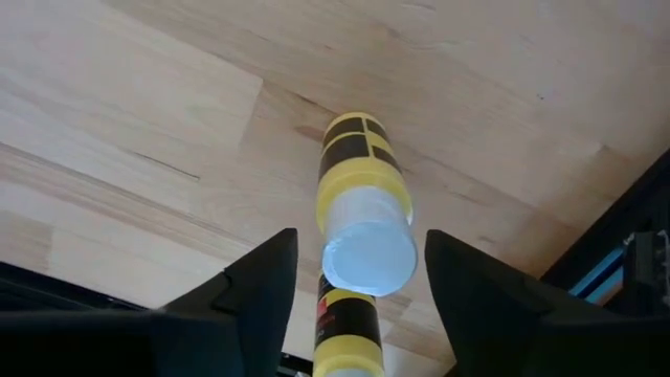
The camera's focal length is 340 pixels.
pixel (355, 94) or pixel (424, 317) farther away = pixel (424, 317)
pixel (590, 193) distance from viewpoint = 19.3 cm
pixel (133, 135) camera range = 18.2 cm
